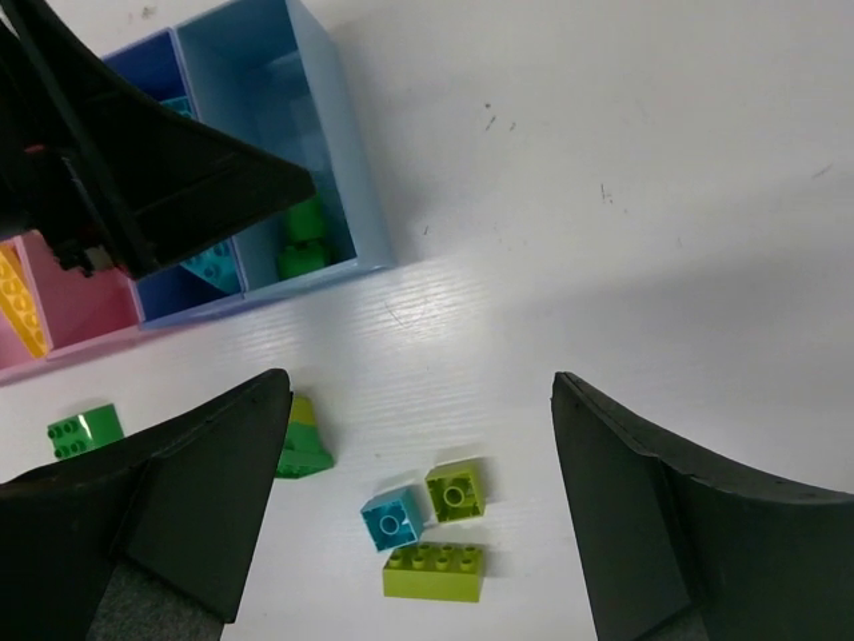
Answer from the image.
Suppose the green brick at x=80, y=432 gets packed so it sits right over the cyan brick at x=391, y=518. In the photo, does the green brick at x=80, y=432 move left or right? right
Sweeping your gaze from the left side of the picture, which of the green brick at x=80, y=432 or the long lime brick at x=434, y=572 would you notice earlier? the green brick
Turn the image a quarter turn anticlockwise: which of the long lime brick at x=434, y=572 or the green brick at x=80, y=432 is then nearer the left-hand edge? the green brick
